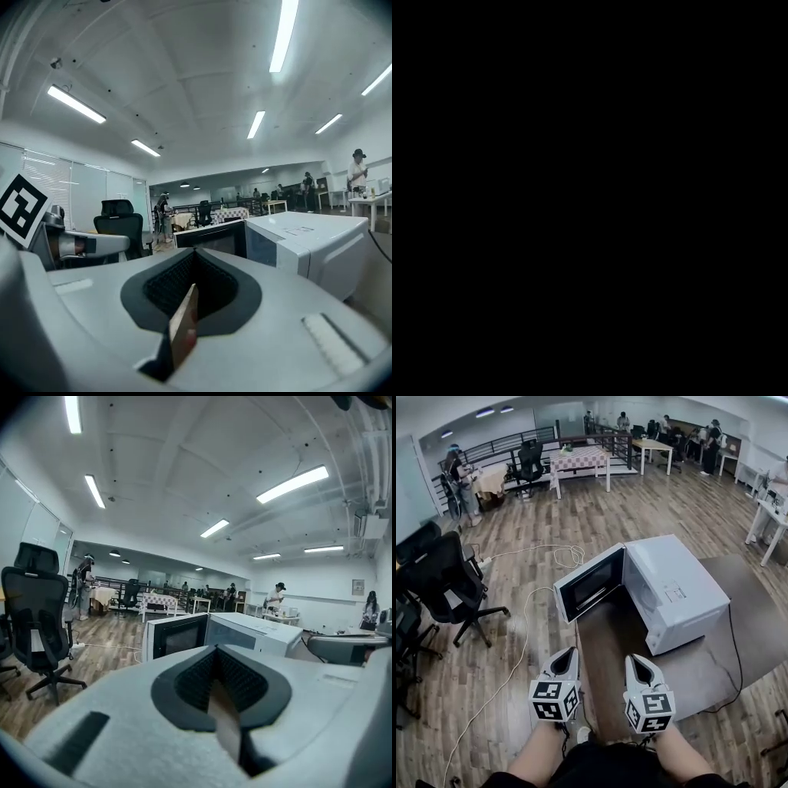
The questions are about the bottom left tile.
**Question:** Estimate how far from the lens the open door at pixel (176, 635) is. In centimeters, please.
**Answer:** 43.7

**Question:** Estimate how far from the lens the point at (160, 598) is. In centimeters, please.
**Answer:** 319.5

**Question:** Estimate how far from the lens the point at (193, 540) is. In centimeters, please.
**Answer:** 436.0

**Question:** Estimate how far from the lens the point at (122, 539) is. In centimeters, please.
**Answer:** 339.1

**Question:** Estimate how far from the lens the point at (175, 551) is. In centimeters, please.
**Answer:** 417.9

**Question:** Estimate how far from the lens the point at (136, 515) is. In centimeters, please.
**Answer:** 338.1

